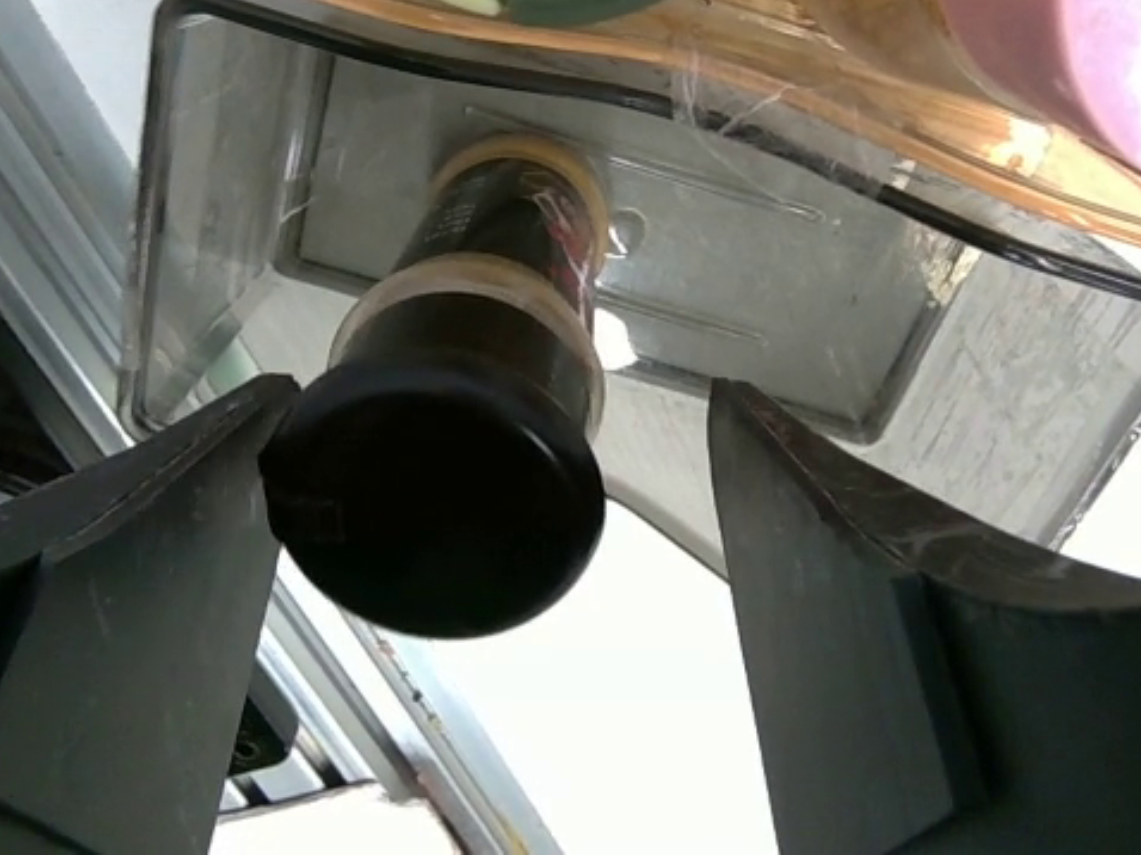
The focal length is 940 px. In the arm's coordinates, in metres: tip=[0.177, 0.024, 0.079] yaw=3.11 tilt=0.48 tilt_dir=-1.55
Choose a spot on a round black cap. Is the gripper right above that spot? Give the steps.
Round black cap: pixel (433, 490)
Spot straight below the gripper: (499, 396)
Error right in the image ≈ -0.004 m
Error up in the image ≈ 0.010 m (measured parallel to the ground, though from here the point appears below the landing spot)
Image right, in the arm's axes = (cos(yaw), sin(yaw)) = (cos(3.11), sin(3.11)) = (-1.000, 0.032)
Image up, in the arm's axes = (-sin(yaw), cos(yaw)) = (-0.032, -1.000)
Move = error right · image right + error up · image up = -0.004 · (-1.000, 0.032) + 0.010 · (-0.032, -1.000) = (0.004, -0.010) m
Goal = tip + move = (0.177, 0.024) + (0.004, -0.010) = (0.181, 0.014) m
Distance to move = √(0.004² + (-0.010)²) = 0.011 m
Lined up (within 0.02 m)? 0.011 < 0.02, so yes
